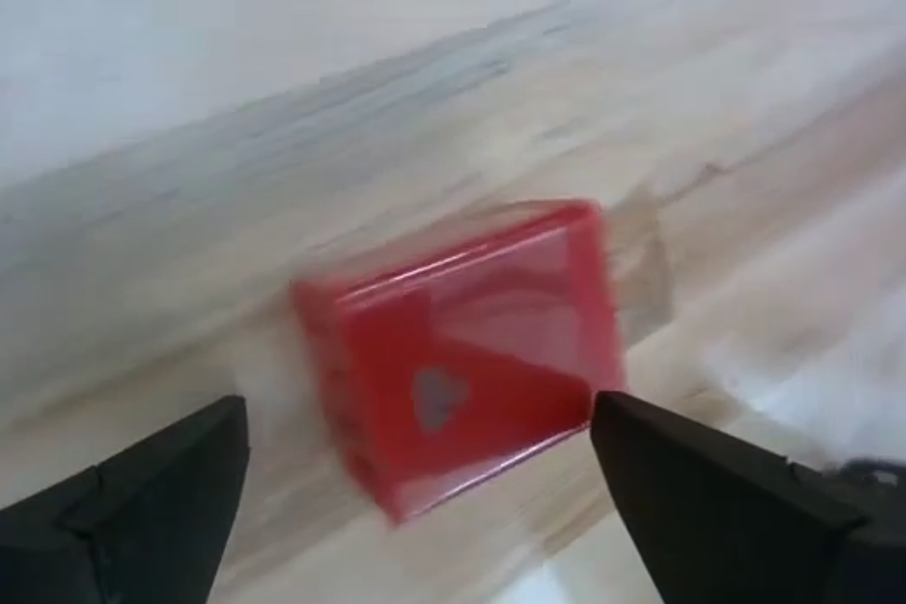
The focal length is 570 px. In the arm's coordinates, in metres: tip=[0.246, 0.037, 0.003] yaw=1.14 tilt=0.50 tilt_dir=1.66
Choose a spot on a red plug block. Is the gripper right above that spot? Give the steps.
Red plug block: at (458, 322)
Where the gripper would land: (431, 418)
Gap right in the picture ≈ 0.002 m
Gap up in the picture ≈ 0.019 m
Picture right, in the arm's axes = (cos(yaw), sin(yaw)) = (cos(1.14), sin(1.14)) = (0.418, 0.909)
Picture up, in the arm's axes = (-sin(yaw), cos(yaw)) = (-0.909, 0.418)
Move = gap right × picture right + gap up × picture up = 0.002 × (0.418, 0.909) + 0.019 × (-0.909, 0.418) = (-0.016, 0.010) m
Goal = tip + move = (0.246, 0.037) + (-0.016, 0.010) = (0.230, 0.047) m
Distance to move = √((-0.016)² + 0.010²) = 0.019 m
Lined up (within 0.02 m)? 0.019 < 0.02, so yes
